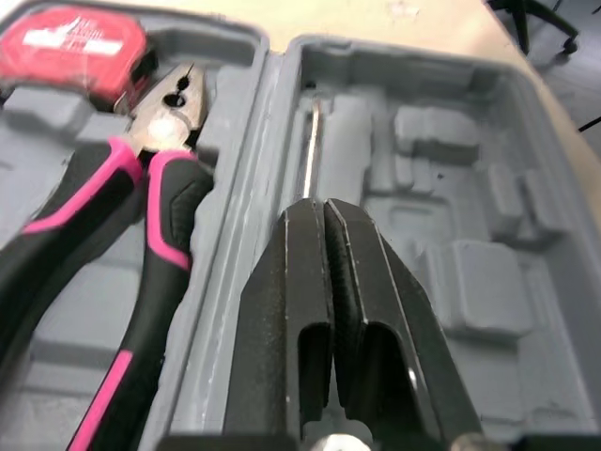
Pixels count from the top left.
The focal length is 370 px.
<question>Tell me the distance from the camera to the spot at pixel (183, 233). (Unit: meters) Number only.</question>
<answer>0.111</answer>
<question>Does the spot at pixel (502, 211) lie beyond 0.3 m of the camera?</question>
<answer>No</answer>
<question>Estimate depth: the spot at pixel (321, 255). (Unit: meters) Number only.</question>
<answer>0.070</answer>
